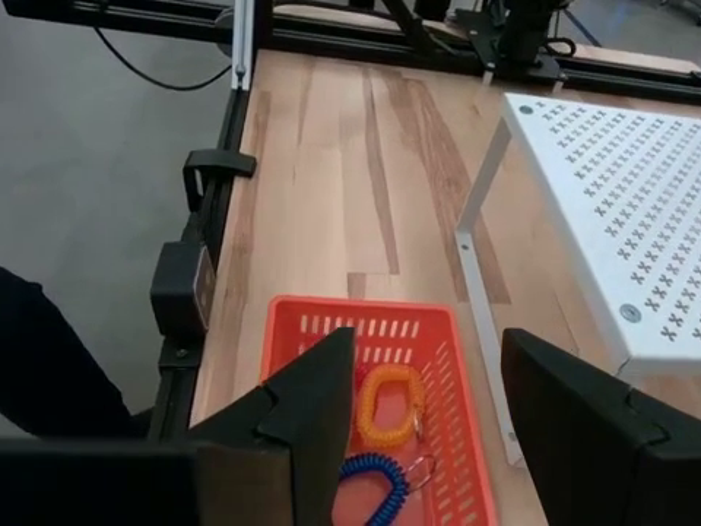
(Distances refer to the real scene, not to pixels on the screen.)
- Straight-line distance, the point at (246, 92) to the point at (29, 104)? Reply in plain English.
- Somewhere around 183.2 centimetres.
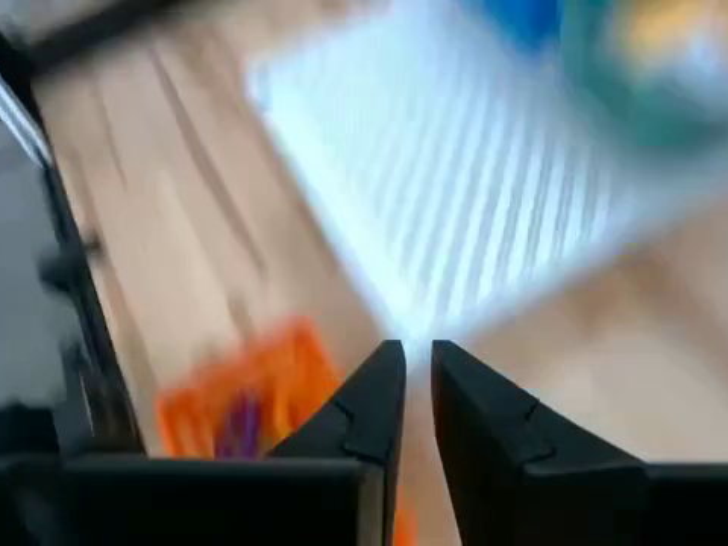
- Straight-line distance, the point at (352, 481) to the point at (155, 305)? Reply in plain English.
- Somewhere around 42.5 centimetres.
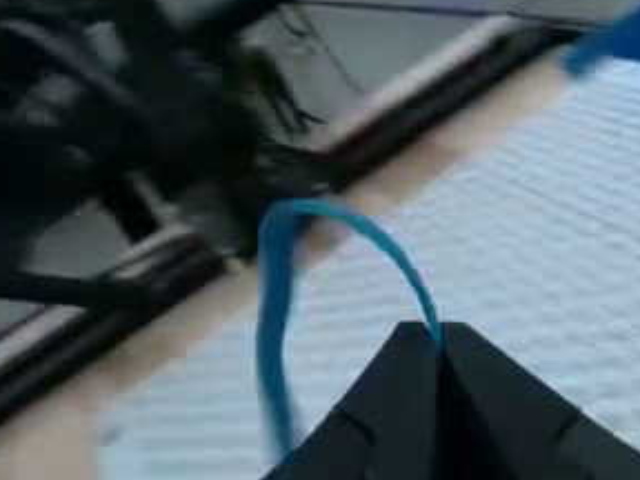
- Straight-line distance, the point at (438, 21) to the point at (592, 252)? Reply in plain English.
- Somewhere around 372.6 centimetres.
